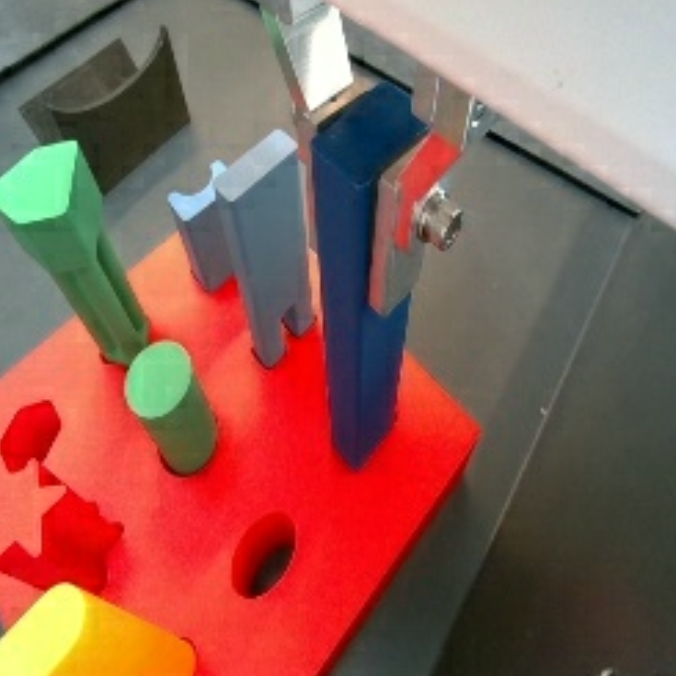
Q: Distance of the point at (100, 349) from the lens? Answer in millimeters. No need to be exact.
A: 261 millimetres
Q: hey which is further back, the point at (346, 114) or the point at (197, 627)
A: The point at (197, 627)
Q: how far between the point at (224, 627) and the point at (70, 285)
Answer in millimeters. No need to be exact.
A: 153 millimetres
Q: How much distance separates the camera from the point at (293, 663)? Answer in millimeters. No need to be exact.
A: 198 millimetres
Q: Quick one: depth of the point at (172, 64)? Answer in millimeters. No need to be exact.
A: 421 millimetres
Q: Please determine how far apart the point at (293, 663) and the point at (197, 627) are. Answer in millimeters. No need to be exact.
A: 49 millimetres
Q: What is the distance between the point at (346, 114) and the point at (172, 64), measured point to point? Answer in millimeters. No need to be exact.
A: 371 millimetres
